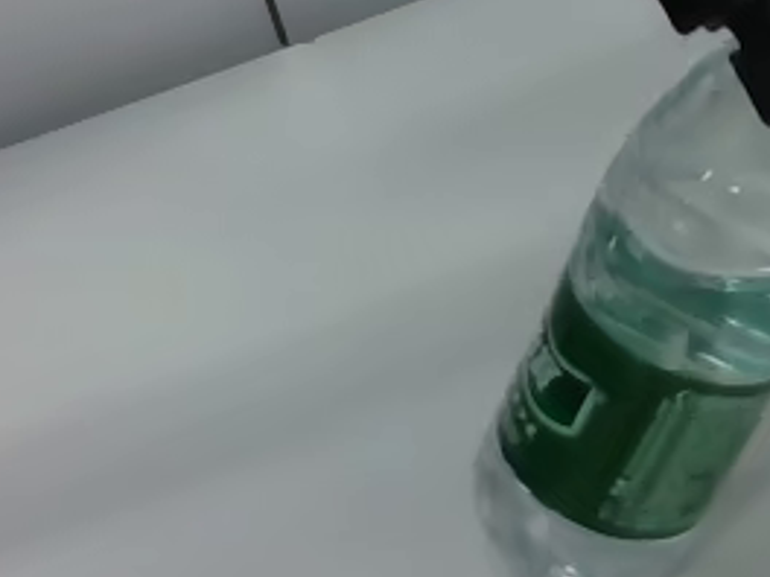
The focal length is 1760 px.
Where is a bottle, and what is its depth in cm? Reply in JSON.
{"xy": [707, 263], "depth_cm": 39.7}
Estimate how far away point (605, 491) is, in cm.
43.0
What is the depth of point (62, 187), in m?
0.796
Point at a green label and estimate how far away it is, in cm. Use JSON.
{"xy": [622, 444], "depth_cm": 42.0}
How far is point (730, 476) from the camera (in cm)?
49.4
